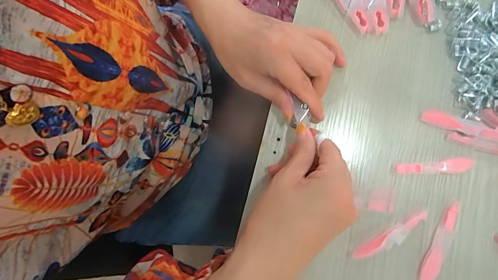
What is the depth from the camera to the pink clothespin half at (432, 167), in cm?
27.8
